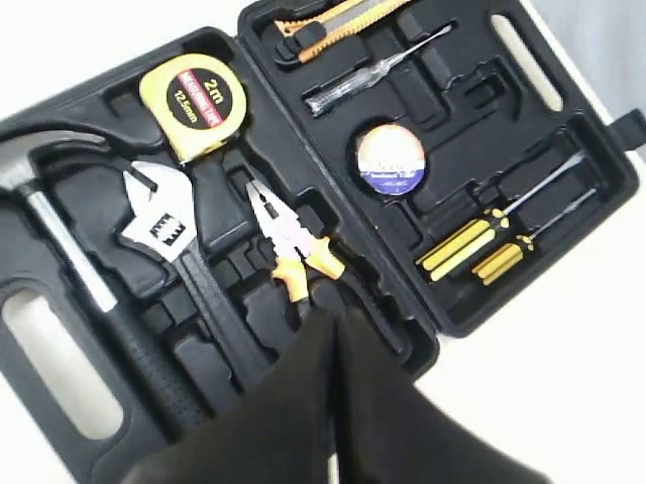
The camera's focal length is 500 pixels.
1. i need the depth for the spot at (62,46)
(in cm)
Seen from the camera, the spot at (62,46) lies at a depth of 32.7 cm.
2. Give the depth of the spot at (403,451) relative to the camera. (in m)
The spot at (403,451) appears at a camera distance of 0.061 m.
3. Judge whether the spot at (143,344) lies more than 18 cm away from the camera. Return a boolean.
True
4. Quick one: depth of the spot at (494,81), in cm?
The camera is separated from the spot at (494,81) by 38.9 cm.
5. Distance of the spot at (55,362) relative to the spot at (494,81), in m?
Taking depth into account, the spot at (494,81) and the spot at (55,362) are 0.358 m apart.
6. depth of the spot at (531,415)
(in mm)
The spot at (531,415) has a depth from the camera of 373 mm.
